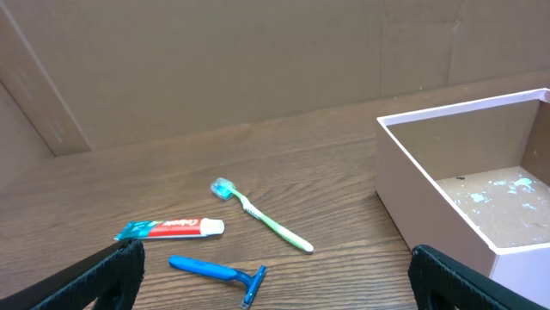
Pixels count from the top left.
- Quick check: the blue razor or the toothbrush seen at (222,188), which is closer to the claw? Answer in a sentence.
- The fingertips lie closer to one of the blue razor and the toothbrush: the blue razor.
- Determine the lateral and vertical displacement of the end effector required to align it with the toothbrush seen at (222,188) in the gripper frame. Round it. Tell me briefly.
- You'd move 8 cm left and 15 cm down.
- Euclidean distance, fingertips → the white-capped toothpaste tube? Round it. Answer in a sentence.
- Distance from the claw tips to the white-capped toothpaste tube is estimated at 27 cm.
